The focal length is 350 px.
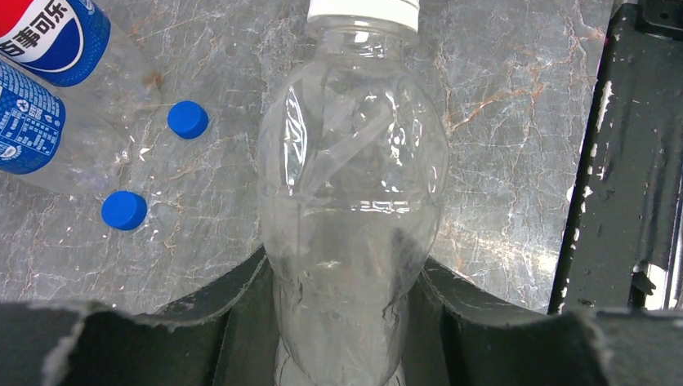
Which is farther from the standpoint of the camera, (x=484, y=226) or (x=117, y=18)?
(x=117, y=18)

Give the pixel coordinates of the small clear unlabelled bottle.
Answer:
[354,161]

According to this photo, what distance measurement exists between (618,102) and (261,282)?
30.3 centimetres

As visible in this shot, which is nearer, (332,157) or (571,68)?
(332,157)

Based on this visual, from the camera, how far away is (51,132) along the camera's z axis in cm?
22.3

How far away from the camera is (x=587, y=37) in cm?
28.3

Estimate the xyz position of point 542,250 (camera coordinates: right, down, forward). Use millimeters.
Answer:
(139, 40, 241)

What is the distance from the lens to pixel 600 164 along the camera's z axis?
0.253 metres

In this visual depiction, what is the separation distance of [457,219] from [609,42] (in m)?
0.195

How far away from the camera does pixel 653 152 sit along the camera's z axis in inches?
9.86

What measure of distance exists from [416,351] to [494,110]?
22.9 cm

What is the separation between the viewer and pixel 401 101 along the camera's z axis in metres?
0.086

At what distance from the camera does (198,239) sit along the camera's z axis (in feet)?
0.885

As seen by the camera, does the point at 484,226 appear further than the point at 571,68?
No

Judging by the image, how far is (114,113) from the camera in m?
0.285

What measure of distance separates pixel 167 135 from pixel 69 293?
14.2 centimetres

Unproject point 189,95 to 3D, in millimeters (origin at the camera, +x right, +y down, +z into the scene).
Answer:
(-132, -85, 308)

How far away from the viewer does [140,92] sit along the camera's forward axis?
0.291m
